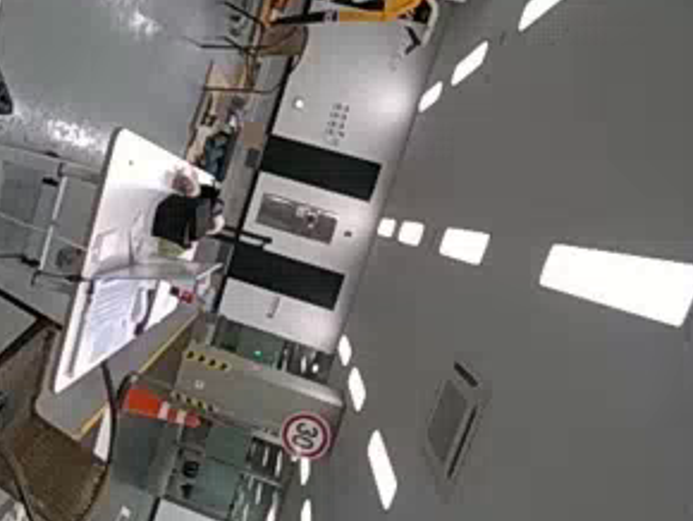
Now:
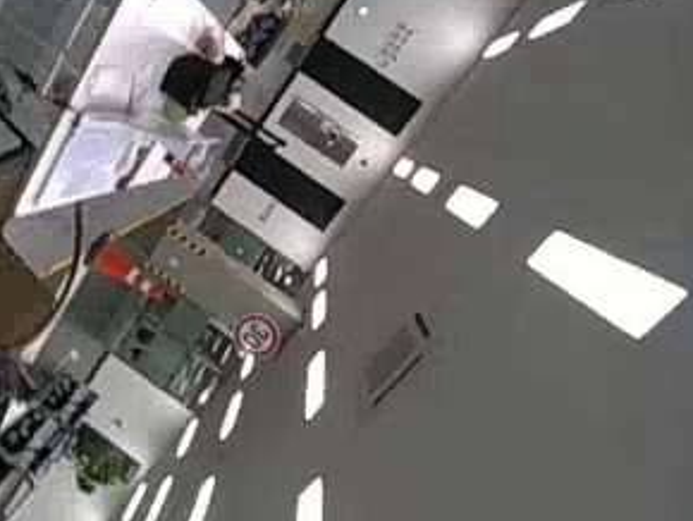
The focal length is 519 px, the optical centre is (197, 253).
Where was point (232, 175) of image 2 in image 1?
[229, 283]
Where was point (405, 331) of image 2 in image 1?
[450, 385]
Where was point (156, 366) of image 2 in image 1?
[211, 498]
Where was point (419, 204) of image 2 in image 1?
[413, 256]
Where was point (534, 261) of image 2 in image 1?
[546, 280]
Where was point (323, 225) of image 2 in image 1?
[331, 304]
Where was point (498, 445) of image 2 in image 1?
[595, 479]
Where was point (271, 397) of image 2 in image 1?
[340, 496]
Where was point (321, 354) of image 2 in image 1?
[376, 435]
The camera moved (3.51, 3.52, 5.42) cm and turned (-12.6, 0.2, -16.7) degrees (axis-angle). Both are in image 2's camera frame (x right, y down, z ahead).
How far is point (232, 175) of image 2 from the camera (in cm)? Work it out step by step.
Same point in image 1: (229, 283)
Lens distortion: small
Without the rotation = (229, 283) rotated by (12.6, -0.2, 16.7) degrees = (234, 178)
Shift in y = 178 - 175 = 3 px, too small to triangulate
Estimated depth ≈ 904.6 cm
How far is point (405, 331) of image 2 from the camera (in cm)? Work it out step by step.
Same point in image 1: (450, 385)
Lens distortion: small
Without the rotation = (450, 385) rotated by (12.6, -0.2, 16.7) degrees = (406, 333)
Shift in y = 333 - 331 = 2 px, too small to triangulate
Estimated depth ≈ 425.4 cm
